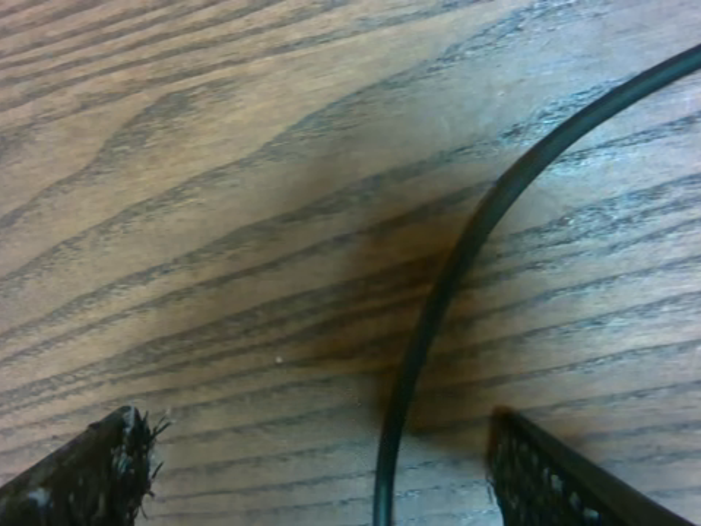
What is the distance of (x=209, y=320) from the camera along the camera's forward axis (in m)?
0.11

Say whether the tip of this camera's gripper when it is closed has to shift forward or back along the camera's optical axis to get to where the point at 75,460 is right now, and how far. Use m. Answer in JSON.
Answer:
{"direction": "back", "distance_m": 0.026}

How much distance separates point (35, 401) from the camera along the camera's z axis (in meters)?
0.12

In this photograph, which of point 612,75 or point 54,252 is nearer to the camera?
point 612,75

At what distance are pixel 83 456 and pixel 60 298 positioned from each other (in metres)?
0.06

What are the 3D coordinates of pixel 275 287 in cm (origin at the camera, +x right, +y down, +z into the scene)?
(-1.7, 0.5, 10.7)

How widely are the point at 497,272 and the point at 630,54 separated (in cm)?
4.7

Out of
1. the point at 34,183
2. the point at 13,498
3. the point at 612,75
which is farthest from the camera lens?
the point at 34,183

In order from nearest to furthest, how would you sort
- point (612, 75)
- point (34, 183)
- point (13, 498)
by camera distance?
1. point (13, 498)
2. point (612, 75)
3. point (34, 183)

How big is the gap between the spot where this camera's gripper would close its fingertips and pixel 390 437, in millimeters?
17

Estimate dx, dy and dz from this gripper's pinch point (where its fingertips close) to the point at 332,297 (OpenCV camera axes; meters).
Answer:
(0.001, -0.027, 0.010)

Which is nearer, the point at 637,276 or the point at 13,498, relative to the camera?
the point at 13,498

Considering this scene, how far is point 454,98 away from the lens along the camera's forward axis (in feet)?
0.32

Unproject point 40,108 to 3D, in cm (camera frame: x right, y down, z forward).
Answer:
(-7.9, -3.9, 11.5)

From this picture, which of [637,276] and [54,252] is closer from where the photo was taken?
[637,276]

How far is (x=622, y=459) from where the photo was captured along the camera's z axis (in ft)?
0.31

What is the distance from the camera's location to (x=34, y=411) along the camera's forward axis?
12.3 centimetres

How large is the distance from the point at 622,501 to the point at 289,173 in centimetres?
8.2

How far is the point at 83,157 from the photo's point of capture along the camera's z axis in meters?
0.11

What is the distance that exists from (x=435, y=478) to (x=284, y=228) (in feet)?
0.21

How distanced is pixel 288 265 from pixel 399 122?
39 mm

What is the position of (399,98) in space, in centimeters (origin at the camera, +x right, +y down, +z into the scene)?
(1.0, -3.4, 9.9)

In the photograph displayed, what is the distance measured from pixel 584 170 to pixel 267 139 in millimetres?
65

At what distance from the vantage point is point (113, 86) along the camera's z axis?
4.36 inches

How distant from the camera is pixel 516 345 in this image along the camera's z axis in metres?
0.10

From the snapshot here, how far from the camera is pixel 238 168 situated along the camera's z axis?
0.349ft

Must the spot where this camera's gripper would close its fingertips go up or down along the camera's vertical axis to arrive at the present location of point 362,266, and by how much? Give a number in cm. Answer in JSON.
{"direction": "up", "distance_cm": 3.4}
